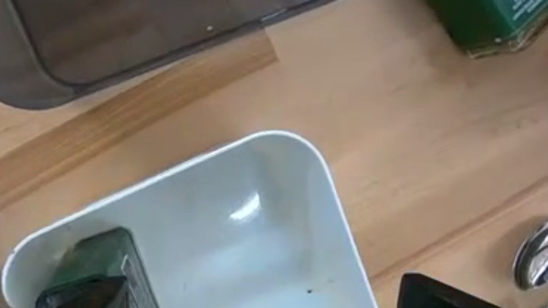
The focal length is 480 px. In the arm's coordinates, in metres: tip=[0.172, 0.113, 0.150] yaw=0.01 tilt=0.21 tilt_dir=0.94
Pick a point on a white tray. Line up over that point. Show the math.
White tray: pixel (233, 249)
Spot straight below the gripper: (204, 191)
Error right in the image ≈ 0.016 m
Error up in the image ≈ -0.034 m
Image right, in the arm's axes = (cos(yaw), sin(yaw)) = (cos(0.01), sin(0.01)) = (1.000, 0.010)
Image up, in the arm's axes = (-sin(yaw), cos(yaw)) = (-0.010, 1.000)
Move = error right × image right + error up × image up = 0.016 × (1.000, 0.010) + (-0.034) × (-0.010, 1.000) = (0.016, -0.034) m
Target = tip + move = (0.172, 0.113) + (0.016, -0.034) = (0.188, 0.079) m
Length of the move = √(0.016² + (-0.034)²) = 0.038 m
Lined up already (within 0.02 m)? 0.038 ≥ 0.02, so no
